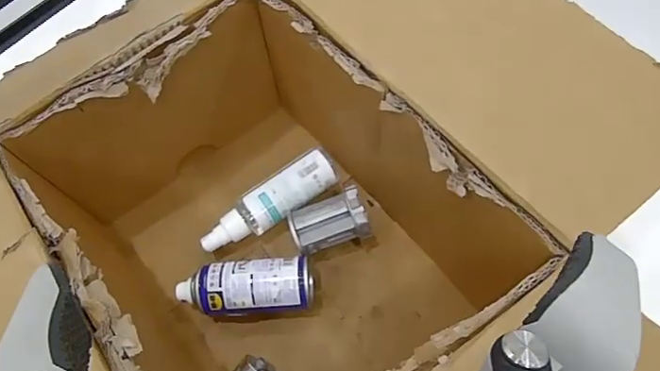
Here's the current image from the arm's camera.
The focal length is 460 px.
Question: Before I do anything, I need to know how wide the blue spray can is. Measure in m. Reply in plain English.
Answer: The true width of the blue spray can is 0.046 m.

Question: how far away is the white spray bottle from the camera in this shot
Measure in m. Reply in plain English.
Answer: The white spray bottle sits 0.405 m from the camera.

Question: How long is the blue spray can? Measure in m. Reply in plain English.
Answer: From one end to the other, the blue spray can is roughly 0.118 m.

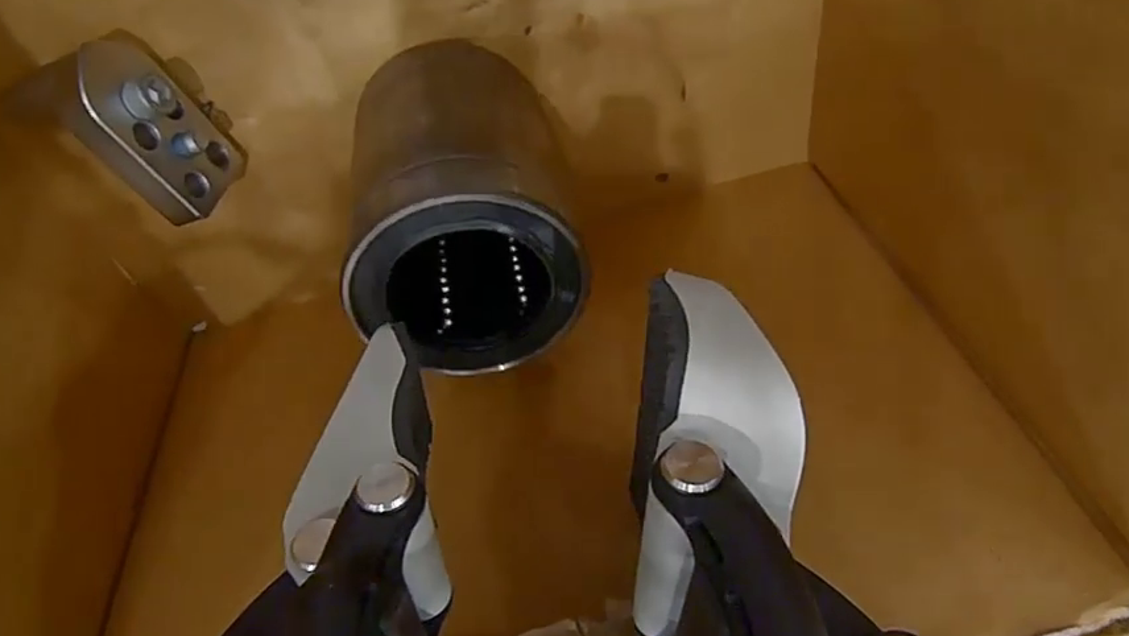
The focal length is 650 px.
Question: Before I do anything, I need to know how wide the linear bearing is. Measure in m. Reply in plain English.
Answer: The true width of the linear bearing is 0.047 m.

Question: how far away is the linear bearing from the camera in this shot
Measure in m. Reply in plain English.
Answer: The linear bearing sits 0.127 m from the camera.

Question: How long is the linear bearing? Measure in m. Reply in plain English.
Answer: From one end to the other, the linear bearing is roughly 0.082 m.

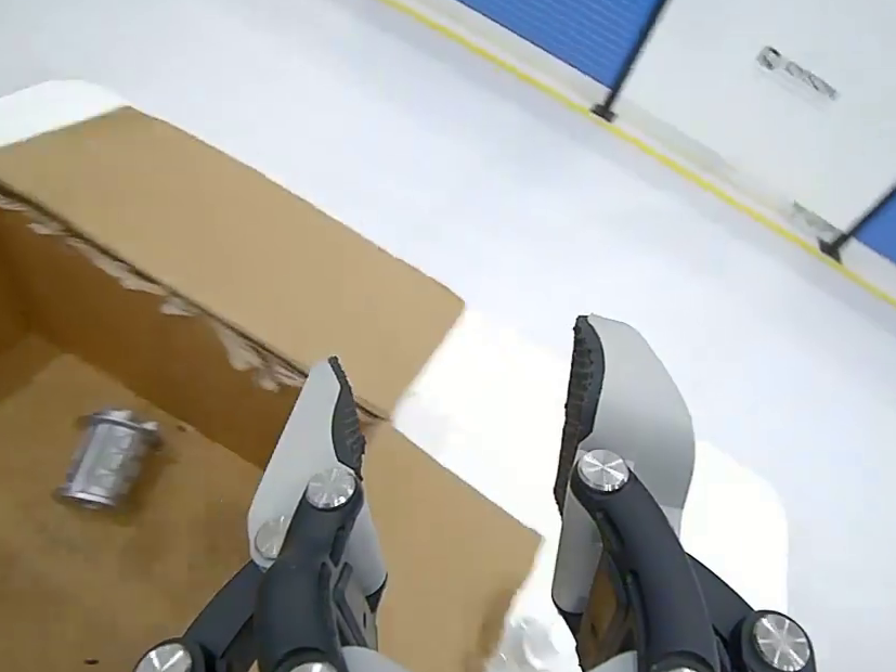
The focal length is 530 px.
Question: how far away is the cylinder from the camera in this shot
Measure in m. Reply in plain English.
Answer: The cylinder sits 0.353 m from the camera.

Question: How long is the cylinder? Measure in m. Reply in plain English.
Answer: From one end to the other, the cylinder is roughly 0.066 m.

